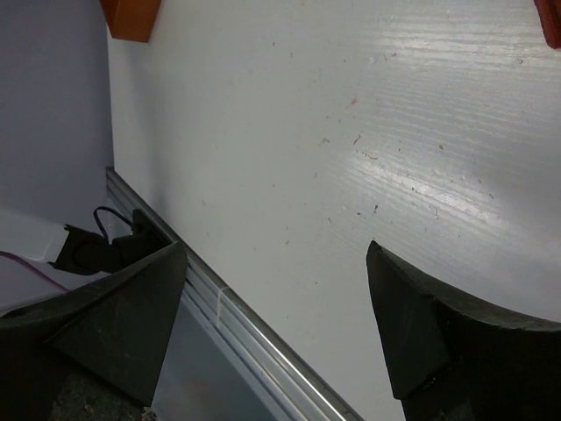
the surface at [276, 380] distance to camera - 15 in
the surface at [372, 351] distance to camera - 11 in
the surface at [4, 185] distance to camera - 26 in
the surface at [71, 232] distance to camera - 19 in
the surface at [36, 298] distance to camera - 31 in
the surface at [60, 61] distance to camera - 25 in
